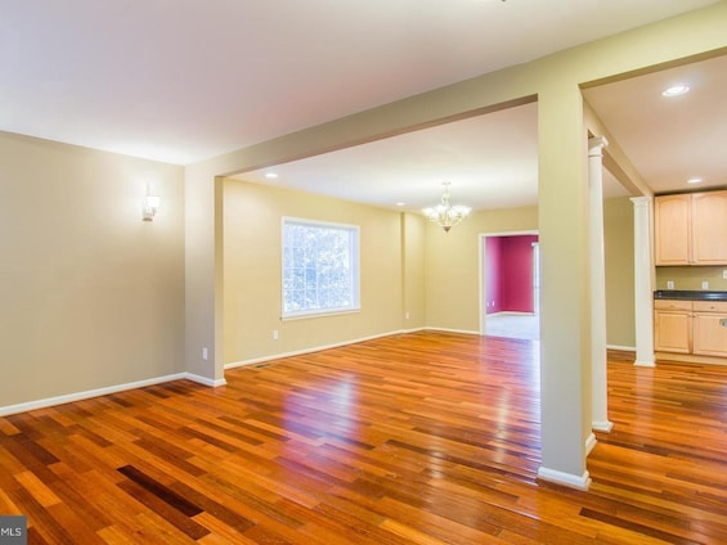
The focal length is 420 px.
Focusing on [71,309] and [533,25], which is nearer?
[533,25]

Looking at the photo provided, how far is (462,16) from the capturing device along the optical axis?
215cm

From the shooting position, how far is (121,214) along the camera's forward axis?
451 centimetres

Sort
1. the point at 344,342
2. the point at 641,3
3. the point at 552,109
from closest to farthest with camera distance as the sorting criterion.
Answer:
the point at 641,3
the point at 552,109
the point at 344,342

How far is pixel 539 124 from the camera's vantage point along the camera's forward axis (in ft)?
8.64

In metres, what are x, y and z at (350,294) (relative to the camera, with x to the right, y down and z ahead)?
(-0.25, 0.42, 7.78)

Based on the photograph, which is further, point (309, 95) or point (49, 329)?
point (49, 329)

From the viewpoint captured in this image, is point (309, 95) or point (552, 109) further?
point (309, 95)

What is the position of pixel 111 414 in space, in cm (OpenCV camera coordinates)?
(-231, 130, 377)

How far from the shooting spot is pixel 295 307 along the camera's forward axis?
6666mm

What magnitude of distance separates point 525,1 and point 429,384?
12.5 ft

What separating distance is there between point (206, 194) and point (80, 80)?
6.93 feet

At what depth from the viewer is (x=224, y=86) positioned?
2.92 meters

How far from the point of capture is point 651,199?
20.3ft

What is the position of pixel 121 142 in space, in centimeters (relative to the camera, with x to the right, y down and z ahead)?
(-241, -130, 411)

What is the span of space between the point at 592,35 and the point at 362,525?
290 cm

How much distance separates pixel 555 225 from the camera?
2.57 m

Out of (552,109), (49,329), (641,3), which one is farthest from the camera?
(49,329)

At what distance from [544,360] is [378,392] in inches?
90.1

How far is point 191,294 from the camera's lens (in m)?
5.04

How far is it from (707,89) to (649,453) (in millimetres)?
2542

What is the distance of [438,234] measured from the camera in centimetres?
944

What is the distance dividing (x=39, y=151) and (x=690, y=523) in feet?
18.3
